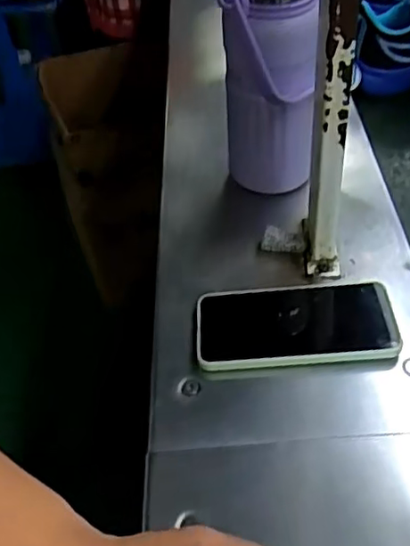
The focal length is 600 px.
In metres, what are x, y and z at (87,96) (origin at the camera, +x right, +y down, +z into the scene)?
(-0.282, -0.424, 1.446)

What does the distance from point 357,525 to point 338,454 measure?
0.048 metres

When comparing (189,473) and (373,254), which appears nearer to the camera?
(189,473)

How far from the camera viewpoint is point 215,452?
0.444 meters

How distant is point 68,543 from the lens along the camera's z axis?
256mm

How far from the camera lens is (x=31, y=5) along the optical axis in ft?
4.609

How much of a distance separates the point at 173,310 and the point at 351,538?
226 mm

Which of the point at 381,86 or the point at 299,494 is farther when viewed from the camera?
the point at 381,86

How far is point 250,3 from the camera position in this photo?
49.2cm

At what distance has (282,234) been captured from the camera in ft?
1.847

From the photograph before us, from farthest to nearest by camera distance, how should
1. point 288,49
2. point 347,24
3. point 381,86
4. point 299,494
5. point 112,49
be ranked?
point 112,49, point 381,86, point 288,49, point 299,494, point 347,24

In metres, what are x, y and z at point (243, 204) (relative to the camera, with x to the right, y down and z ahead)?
(0.041, -0.073, 0.642)

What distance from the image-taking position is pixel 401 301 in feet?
1.691

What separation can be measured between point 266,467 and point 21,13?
1.381 meters

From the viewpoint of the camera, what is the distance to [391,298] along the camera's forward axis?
51.8 centimetres

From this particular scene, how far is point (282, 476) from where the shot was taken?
43.9 cm

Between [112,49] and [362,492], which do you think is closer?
[362,492]

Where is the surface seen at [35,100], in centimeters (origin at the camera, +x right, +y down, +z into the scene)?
(-42.4, -43.2, 150.8)

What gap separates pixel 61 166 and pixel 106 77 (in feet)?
1.006

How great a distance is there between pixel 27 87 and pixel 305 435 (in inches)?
51.41

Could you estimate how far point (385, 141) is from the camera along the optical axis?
711mm

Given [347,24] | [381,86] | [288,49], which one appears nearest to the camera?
[347,24]

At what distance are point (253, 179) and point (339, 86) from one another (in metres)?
0.213
